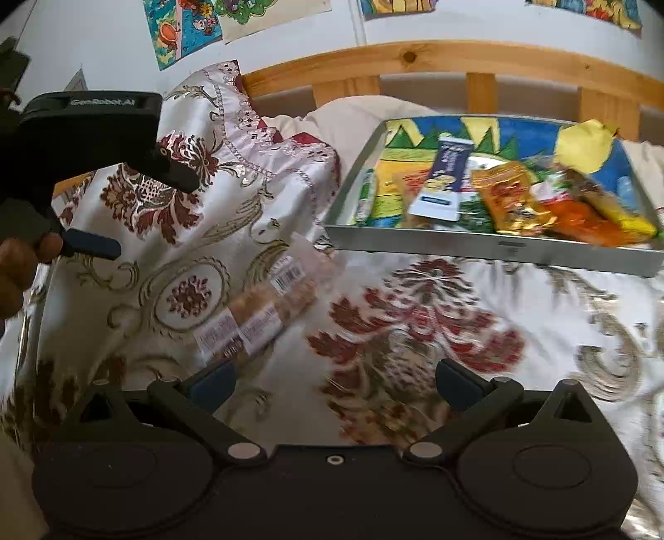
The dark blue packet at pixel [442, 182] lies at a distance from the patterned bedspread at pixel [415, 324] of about 151mm.
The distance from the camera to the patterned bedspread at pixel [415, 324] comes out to 224mm.
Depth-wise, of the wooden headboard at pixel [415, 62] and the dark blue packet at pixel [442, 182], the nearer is the dark blue packet.
